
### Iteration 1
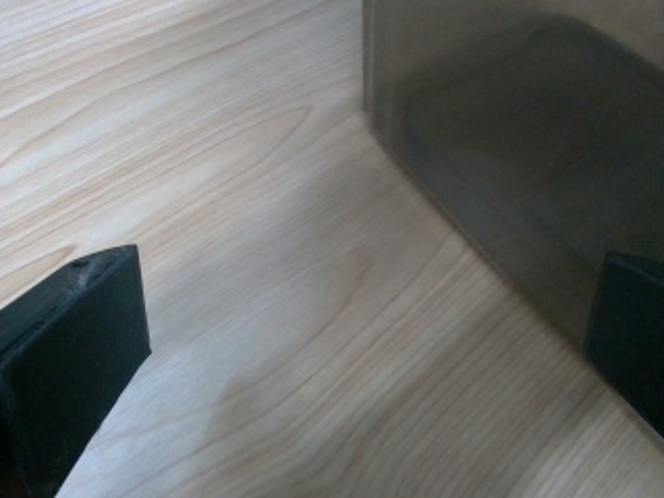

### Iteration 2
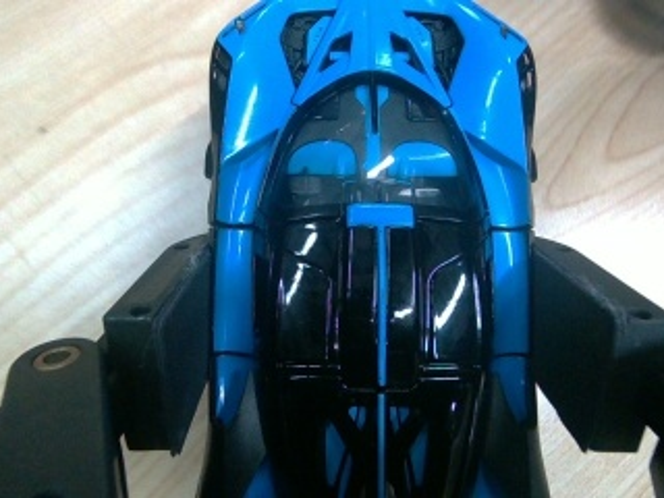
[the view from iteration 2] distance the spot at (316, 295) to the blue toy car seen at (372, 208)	1.8 cm.
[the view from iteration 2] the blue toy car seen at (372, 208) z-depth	8.0 cm.
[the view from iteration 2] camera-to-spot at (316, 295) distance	8.1 cm.
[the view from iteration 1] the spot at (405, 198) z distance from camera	15.8 cm.
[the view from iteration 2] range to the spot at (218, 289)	8.4 cm.
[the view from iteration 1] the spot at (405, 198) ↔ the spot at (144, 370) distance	10.0 cm.
